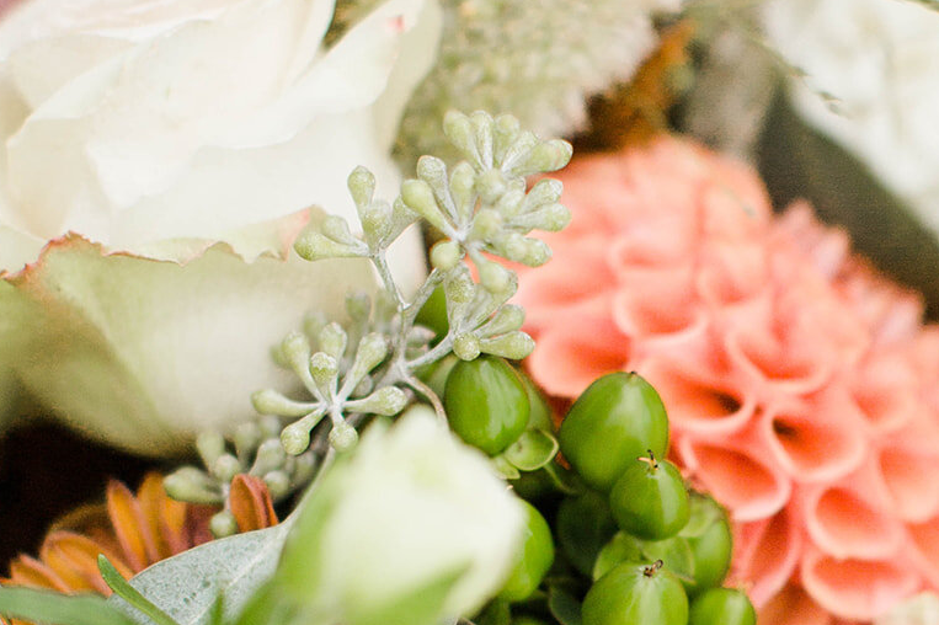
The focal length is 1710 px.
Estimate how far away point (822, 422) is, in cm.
23.5
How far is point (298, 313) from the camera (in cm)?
21.9
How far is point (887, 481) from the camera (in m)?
0.243
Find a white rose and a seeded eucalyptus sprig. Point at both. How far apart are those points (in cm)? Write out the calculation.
White rose: at (154, 174), depth ≈ 21.1 cm
Seeded eucalyptus sprig: at (394, 321), depth ≈ 20.2 cm
Difference across the image ≈ 3.6 cm
Depth difference = 21.1 - 20.2 = 0.9 cm
Total distance = √(difference across the image² + depth difference²) = √(3.6² + 0.9²) = 3.7 cm
